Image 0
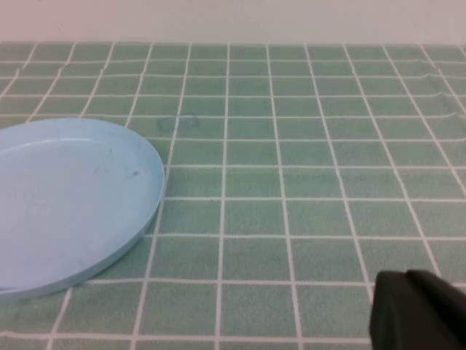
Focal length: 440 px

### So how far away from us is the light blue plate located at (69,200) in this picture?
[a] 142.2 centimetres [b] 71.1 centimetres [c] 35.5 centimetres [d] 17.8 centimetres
c

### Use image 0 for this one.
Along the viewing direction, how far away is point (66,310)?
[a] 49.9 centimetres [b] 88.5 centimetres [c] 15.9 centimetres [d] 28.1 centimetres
d

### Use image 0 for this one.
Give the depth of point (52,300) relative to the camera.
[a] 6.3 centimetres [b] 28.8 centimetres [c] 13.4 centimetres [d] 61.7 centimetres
b

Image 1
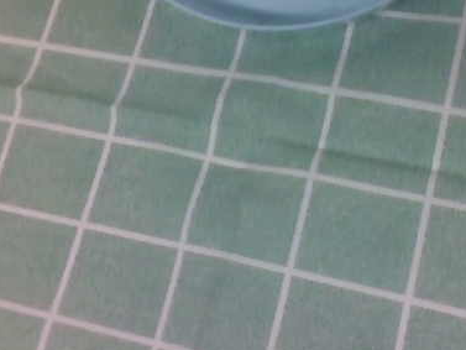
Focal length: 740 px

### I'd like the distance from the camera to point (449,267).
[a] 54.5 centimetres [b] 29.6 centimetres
b

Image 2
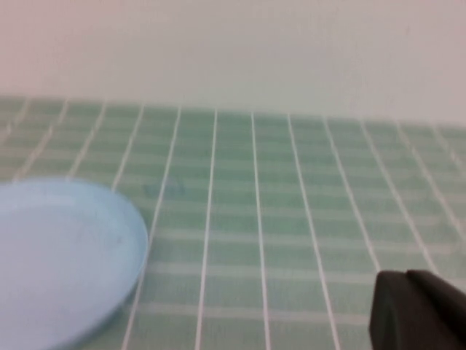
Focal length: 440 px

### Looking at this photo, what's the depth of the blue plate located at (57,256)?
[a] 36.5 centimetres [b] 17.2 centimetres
a

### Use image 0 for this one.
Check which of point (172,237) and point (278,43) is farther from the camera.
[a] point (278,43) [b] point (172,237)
a

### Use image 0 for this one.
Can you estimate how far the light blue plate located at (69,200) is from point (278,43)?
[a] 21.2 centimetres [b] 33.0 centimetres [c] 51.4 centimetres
b

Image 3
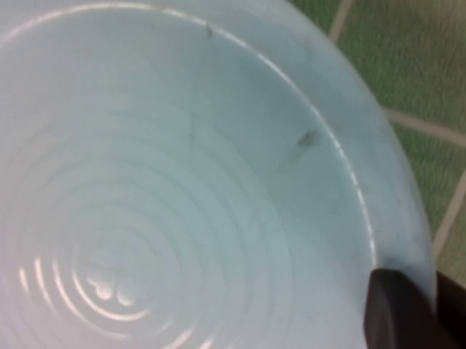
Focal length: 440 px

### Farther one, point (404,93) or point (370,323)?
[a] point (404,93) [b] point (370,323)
a

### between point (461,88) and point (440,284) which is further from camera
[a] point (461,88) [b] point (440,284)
a

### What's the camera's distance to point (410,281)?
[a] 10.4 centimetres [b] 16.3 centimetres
a

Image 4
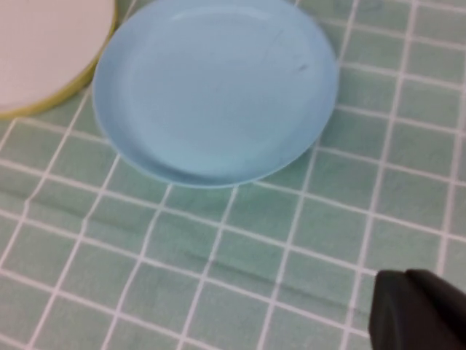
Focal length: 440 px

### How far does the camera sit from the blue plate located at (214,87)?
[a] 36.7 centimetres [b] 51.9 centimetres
a

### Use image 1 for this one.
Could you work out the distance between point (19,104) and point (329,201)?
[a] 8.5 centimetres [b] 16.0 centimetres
b

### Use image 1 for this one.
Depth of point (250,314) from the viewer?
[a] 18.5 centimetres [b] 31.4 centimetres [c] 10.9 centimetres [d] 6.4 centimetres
b

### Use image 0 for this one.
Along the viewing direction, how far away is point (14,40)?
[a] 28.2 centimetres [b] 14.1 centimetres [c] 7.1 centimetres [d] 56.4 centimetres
d

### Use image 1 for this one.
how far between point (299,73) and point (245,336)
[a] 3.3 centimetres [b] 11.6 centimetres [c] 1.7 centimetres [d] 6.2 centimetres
b

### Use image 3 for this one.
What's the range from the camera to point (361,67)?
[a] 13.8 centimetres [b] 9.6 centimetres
a

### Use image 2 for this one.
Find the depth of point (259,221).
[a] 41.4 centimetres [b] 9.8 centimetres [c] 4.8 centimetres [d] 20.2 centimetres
a

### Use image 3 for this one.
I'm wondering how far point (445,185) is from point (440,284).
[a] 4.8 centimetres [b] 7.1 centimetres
a

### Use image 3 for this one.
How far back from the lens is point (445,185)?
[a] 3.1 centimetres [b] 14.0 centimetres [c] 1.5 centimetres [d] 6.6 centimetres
b

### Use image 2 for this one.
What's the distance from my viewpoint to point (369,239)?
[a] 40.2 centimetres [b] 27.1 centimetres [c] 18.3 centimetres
a

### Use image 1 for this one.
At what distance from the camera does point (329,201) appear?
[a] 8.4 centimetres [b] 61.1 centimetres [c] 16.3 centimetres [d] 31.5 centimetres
d

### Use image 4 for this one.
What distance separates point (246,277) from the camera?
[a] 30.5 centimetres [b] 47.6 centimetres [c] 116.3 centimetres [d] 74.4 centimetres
a

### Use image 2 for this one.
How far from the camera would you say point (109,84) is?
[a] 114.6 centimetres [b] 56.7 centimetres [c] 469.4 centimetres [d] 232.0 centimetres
b

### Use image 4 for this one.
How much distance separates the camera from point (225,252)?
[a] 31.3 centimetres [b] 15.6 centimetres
a

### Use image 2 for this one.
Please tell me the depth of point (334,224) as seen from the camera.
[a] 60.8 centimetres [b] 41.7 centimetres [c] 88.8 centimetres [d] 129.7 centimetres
b

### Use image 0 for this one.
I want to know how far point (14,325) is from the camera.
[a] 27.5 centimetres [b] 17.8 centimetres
a

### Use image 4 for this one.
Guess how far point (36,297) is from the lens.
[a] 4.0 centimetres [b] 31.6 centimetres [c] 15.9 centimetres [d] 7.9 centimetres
b

